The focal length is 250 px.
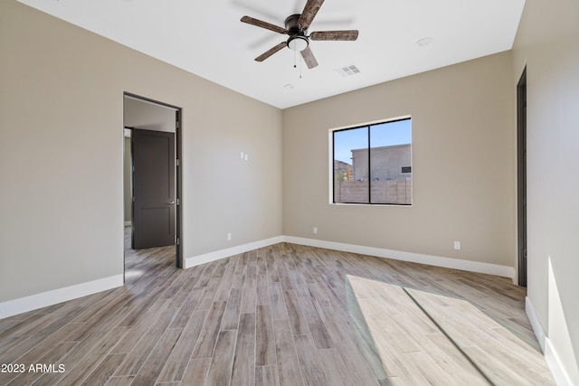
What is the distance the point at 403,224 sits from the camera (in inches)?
168

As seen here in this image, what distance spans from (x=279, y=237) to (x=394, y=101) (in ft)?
12.1

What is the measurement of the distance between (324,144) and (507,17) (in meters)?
3.18

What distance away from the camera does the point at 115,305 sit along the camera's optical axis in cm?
263

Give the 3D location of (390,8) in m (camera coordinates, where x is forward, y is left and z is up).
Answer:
(2.62, -1.07, 1.95)

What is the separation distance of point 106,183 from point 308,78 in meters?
3.42

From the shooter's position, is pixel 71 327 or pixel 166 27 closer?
pixel 71 327

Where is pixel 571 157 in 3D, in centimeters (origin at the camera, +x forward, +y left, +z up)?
(142, -161, 20)

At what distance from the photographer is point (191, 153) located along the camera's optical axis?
4098 mm

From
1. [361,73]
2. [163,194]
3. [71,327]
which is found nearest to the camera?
[71,327]

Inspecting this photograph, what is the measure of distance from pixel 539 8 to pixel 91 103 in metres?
4.58

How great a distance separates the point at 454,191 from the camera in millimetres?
3783

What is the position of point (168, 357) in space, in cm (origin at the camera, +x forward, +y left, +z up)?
(179, 87, -119)

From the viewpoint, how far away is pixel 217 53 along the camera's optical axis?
3496 mm

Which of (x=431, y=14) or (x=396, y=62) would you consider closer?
(x=431, y=14)

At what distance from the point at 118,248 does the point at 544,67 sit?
4678mm

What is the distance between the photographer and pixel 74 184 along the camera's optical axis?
9.38ft

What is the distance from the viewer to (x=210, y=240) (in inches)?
171

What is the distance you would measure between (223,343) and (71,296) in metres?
2.11

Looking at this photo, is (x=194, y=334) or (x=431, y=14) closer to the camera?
(x=194, y=334)

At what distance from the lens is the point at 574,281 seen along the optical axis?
1328mm

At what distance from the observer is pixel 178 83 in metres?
3.92

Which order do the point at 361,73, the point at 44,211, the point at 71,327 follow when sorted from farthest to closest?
the point at 361,73, the point at 44,211, the point at 71,327
